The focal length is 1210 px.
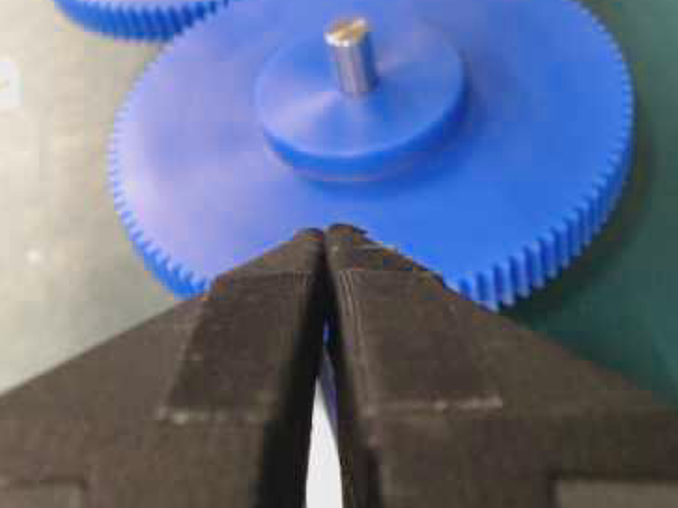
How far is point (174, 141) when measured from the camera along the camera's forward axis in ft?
1.14

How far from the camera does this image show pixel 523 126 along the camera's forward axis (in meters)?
0.33

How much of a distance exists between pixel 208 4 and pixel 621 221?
0.487ft

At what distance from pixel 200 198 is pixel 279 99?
0.04 m

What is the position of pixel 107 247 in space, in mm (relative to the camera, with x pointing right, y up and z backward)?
(-76, 2, -400)

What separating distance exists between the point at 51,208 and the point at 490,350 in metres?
0.33

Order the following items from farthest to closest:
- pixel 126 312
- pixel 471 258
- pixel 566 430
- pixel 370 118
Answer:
pixel 126 312, pixel 370 118, pixel 471 258, pixel 566 430

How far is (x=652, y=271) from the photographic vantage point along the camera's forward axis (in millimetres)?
354

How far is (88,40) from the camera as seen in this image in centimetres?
48.0

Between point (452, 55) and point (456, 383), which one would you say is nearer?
point (456, 383)

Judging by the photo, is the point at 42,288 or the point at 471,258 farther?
the point at 42,288

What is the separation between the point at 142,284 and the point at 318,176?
0.09 metres

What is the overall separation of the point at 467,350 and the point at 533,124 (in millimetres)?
231

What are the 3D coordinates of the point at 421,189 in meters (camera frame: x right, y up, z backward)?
(0.022, 0.017, -0.320)

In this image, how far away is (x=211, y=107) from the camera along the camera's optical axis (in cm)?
35.5

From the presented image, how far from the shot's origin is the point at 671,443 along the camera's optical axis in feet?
0.28

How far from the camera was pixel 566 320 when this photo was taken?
0.35m

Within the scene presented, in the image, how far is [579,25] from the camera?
35.3cm

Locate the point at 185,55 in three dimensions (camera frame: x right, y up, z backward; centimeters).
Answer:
(-4.7, 6.1, -37.4)

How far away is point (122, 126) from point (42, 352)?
0.247ft

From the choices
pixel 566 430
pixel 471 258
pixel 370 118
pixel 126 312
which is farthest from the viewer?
pixel 126 312

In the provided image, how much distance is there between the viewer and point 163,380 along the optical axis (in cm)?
9.8

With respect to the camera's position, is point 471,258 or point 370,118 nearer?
point 471,258
